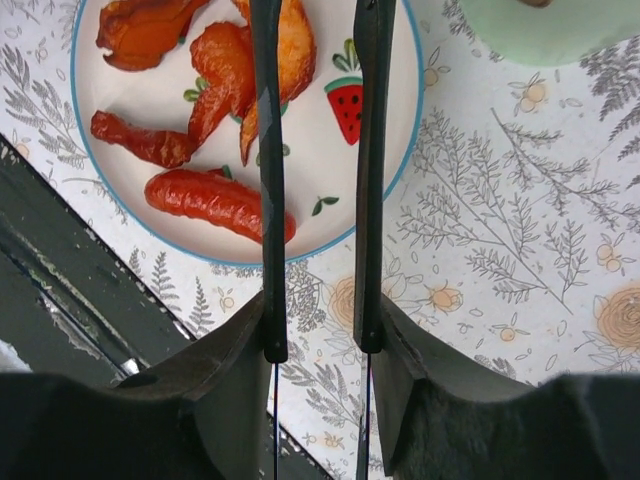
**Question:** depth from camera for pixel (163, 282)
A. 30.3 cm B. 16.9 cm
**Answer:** A

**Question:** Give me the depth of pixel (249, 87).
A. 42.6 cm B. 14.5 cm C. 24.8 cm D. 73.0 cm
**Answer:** C

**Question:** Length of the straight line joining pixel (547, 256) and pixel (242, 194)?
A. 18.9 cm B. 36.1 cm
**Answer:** A

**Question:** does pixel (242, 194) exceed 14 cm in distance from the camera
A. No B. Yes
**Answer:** B

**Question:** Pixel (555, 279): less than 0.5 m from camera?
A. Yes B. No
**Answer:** A

